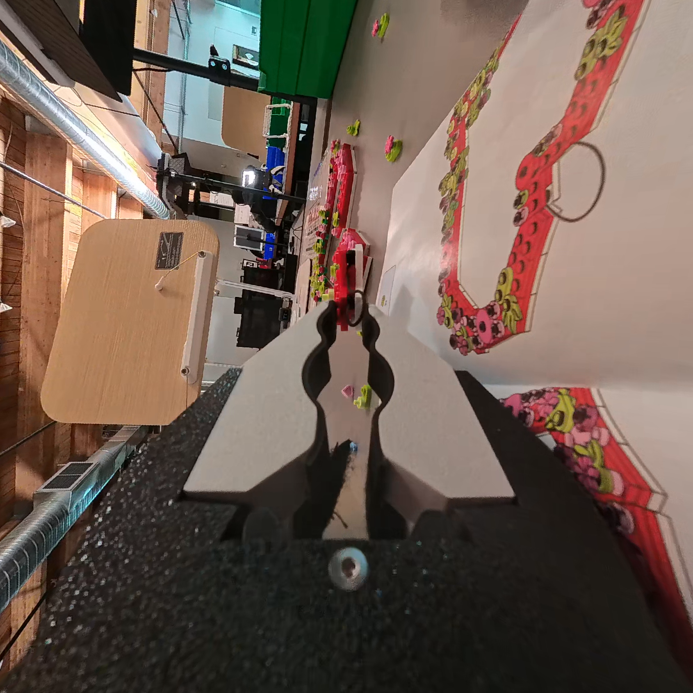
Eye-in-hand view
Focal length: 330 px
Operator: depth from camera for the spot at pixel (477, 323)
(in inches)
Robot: 4.4 in
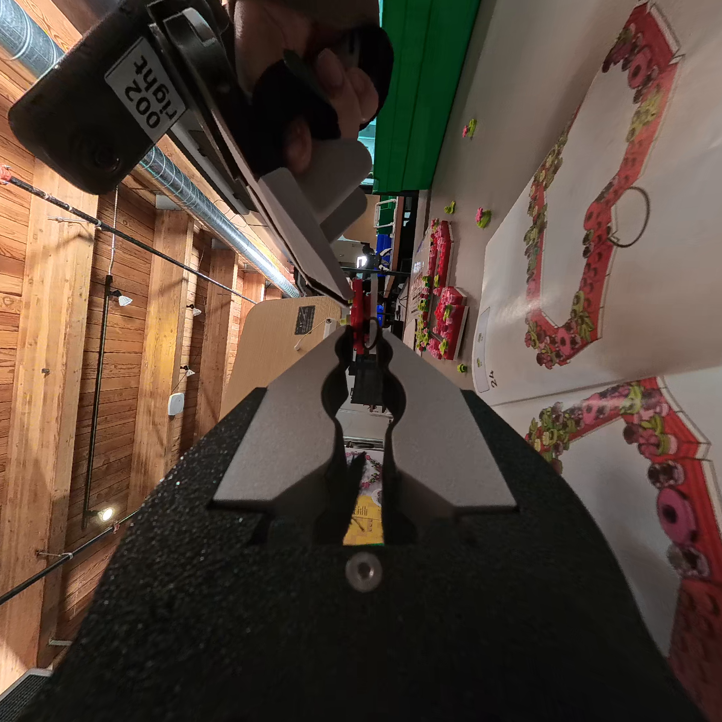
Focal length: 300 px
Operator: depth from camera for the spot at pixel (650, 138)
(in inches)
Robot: 3.6 in
